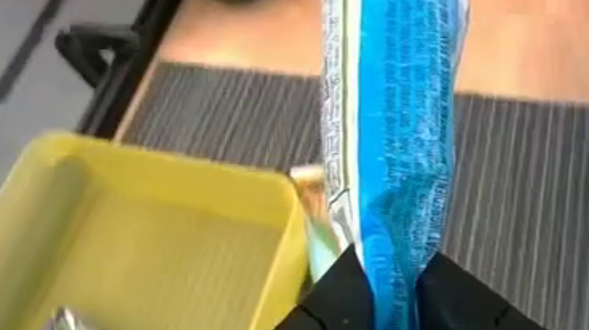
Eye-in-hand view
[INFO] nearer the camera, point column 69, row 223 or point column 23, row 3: point column 69, row 223
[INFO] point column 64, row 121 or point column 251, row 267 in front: point column 251, row 267
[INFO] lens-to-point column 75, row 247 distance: 35.6 centimetres
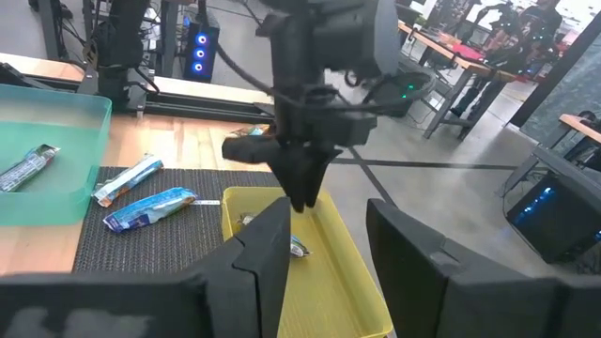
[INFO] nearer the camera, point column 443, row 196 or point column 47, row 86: point column 47, row 86
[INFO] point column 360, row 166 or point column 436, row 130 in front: point column 360, row 166
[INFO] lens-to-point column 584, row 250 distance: 199.5 centimetres
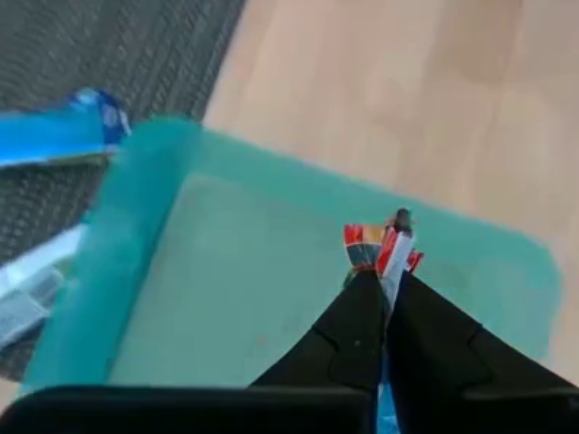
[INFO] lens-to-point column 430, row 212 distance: 26.0 centimetres
